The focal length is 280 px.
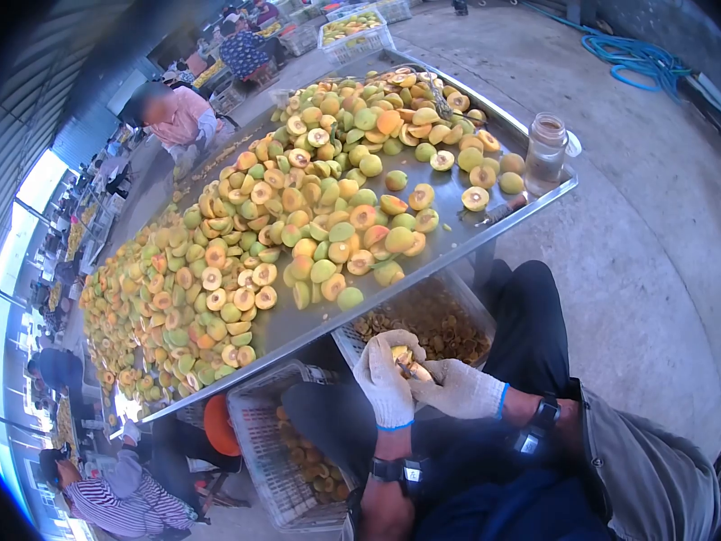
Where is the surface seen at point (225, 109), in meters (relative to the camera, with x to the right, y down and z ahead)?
(-1.595, -1.858, 2.546)

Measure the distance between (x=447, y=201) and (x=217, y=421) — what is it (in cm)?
106.8

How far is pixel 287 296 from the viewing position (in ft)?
2.31

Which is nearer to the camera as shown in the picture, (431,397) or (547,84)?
(431,397)

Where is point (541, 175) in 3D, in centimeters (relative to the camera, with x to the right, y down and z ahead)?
(40.2, -21.7, 50.1)

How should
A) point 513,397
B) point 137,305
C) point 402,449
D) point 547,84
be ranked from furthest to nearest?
point 547,84 > point 137,305 > point 402,449 > point 513,397

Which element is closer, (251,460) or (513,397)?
(513,397)

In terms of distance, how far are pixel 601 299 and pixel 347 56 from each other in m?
1.59

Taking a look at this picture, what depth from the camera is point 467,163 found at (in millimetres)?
614

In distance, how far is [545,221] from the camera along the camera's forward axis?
0.92m

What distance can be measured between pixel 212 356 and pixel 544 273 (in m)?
0.83

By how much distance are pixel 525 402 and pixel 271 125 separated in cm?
138.9

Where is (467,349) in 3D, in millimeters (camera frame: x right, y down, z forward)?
(307, 228, 739)

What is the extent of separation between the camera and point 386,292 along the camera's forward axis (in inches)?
21.64

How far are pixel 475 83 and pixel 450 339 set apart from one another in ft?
5.31

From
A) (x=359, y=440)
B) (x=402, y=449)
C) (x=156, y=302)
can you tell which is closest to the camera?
(x=402, y=449)

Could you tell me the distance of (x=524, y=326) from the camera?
0.40 metres

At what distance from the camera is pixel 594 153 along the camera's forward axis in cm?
96.5

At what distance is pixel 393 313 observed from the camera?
3.082ft

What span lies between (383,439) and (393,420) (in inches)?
1.50

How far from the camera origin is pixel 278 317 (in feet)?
2.33

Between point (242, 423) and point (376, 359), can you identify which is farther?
point (242, 423)

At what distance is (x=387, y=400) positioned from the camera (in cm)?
33.0
